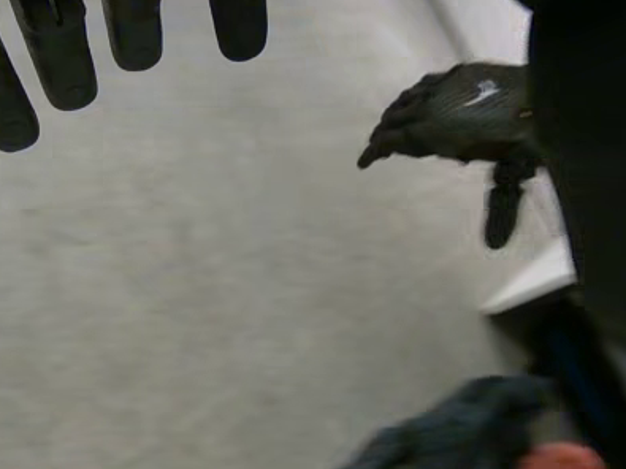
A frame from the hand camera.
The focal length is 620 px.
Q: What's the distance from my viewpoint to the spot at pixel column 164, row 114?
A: 1100 mm
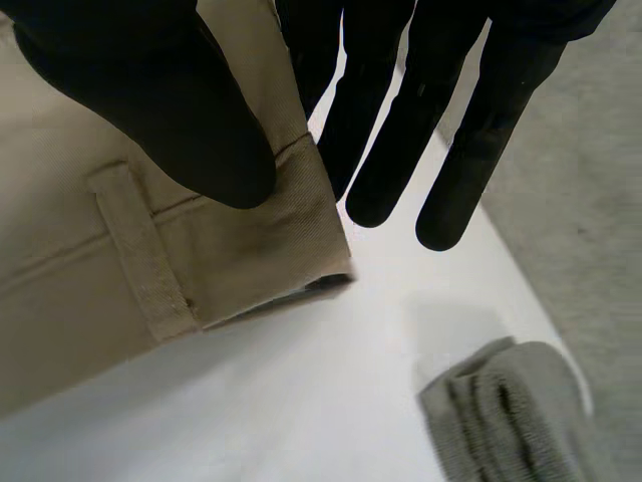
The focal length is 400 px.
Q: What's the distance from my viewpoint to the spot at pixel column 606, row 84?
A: 526 mm
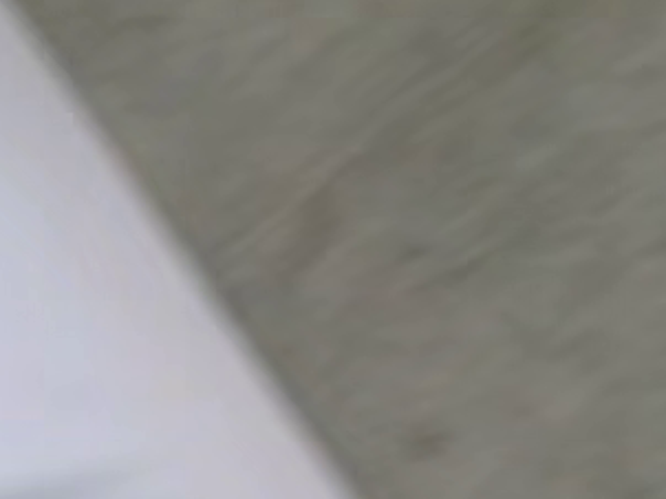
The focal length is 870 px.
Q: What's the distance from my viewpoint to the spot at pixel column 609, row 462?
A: 580 mm
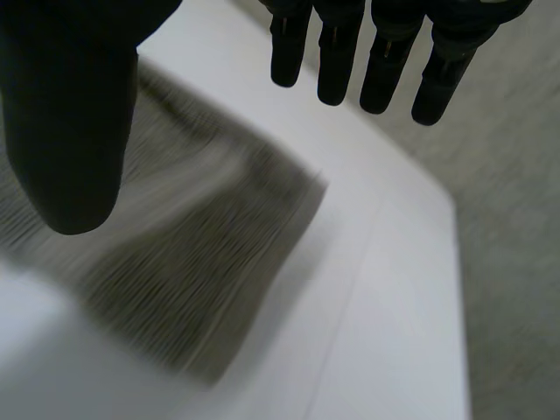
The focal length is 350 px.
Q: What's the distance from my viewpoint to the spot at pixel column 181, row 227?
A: 225 mm
